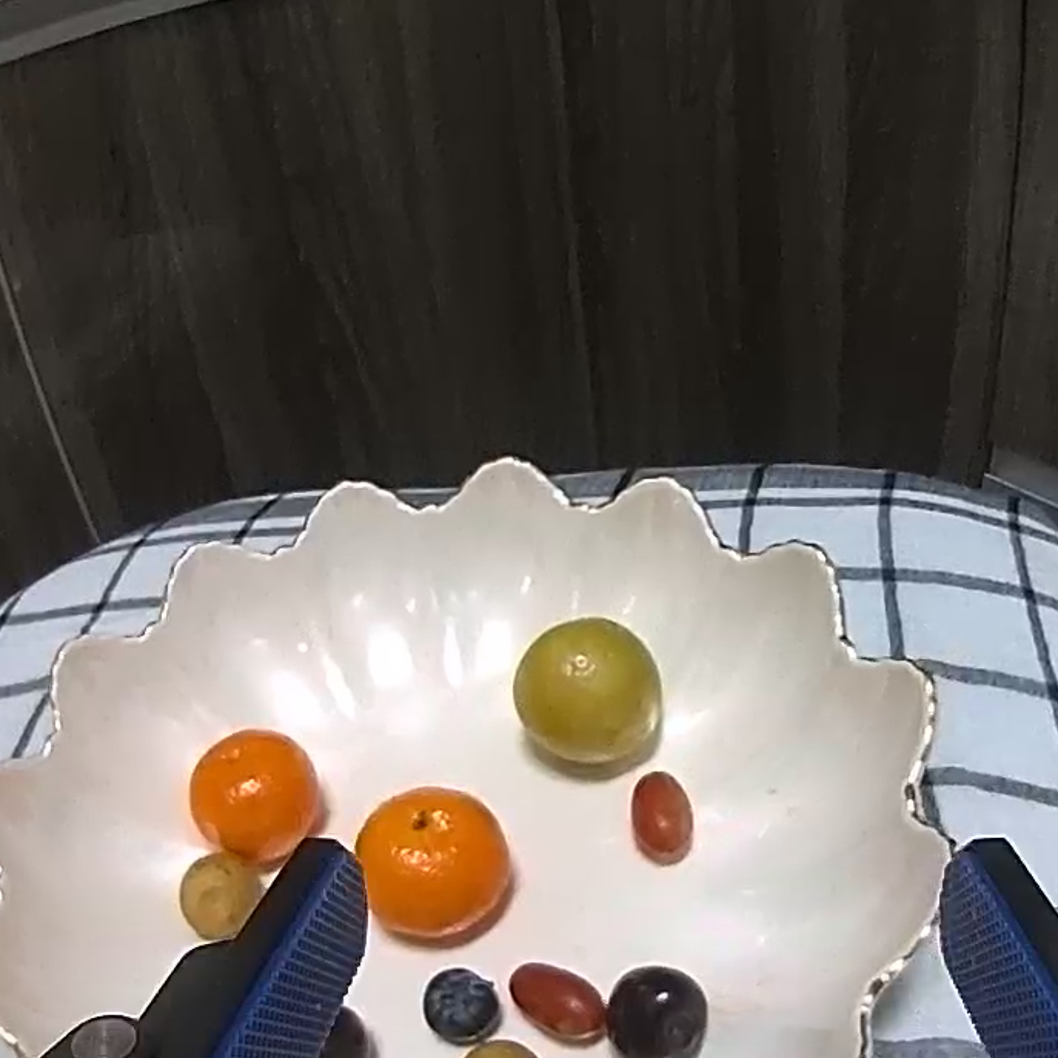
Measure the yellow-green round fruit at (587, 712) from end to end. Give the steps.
True span ≈ 4.8 cm
Endpoints: (587, 618), (587, 767)
Apparent span = 767 - 618 = 149 px
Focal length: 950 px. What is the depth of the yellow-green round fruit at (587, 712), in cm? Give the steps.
Depth = focal length * true span / apparent span = 950 * 4.8 / 149 = 30.6 cm
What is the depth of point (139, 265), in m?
0.511
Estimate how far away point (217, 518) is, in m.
0.463
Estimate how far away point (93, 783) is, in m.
0.272
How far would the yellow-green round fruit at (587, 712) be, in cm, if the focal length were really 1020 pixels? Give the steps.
Depth = focal length * true span / apparent span = 1020 * 4.8 / 149 = 32.9 cm
